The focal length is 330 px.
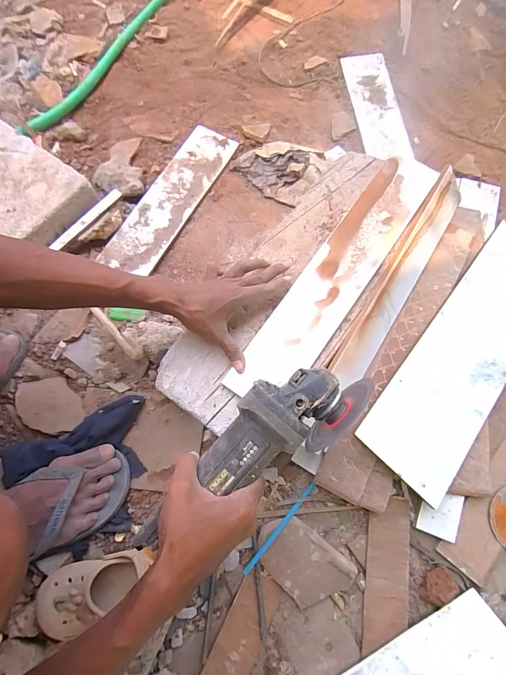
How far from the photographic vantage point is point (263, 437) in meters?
0.316

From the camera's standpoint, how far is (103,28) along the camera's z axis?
0.845 metres

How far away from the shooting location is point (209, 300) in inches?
16.74

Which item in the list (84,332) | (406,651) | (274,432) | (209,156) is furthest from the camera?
(209,156)

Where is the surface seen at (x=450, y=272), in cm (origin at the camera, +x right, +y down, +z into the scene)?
(33.0, -10.3, 55.3)

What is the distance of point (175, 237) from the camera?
654 millimetres

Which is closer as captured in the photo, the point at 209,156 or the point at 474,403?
the point at 474,403

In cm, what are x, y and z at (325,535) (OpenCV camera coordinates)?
(11.4, 31.1, 48.8)

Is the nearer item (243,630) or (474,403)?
(243,630)

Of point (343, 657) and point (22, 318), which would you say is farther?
point (22, 318)

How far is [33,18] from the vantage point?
0.859 metres

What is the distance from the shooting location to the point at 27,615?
0.418 metres

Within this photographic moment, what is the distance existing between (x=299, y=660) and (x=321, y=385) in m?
0.425

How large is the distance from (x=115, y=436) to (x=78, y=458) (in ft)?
0.183

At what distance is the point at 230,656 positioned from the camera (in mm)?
419

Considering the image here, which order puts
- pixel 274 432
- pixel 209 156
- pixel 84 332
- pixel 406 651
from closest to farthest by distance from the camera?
pixel 274 432
pixel 406 651
pixel 84 332
pixel 209 156

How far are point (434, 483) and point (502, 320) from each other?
0.301 m

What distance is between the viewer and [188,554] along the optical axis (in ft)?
0.882

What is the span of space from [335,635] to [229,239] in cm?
67.4

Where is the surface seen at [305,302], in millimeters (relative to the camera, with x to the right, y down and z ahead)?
(78, -49, 491)

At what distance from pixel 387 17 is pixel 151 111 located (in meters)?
0.579

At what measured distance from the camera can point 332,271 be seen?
50.6 cm

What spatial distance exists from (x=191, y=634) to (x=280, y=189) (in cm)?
77.6
